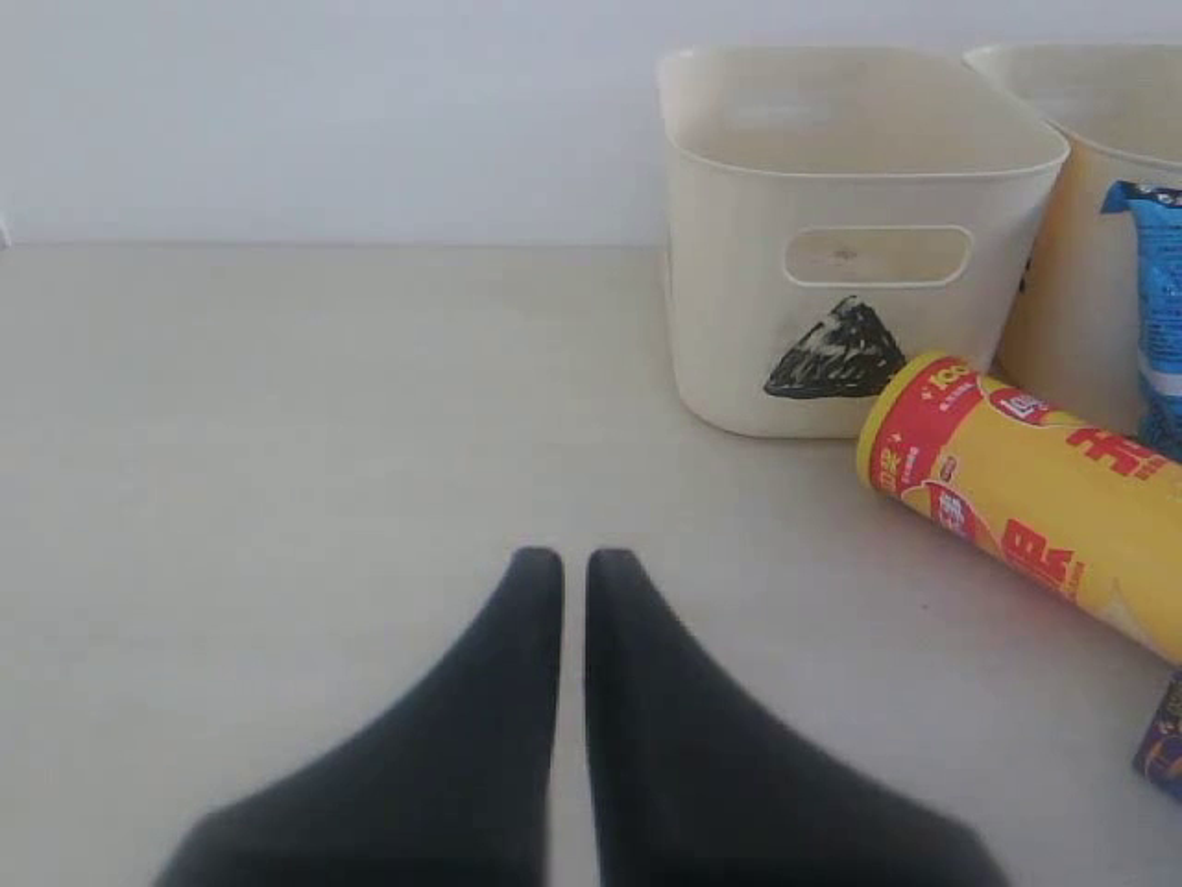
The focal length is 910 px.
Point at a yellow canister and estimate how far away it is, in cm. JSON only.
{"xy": [1035, 501], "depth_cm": 34.4}
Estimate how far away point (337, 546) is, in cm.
40.8
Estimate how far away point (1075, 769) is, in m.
0.312
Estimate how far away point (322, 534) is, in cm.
41.4
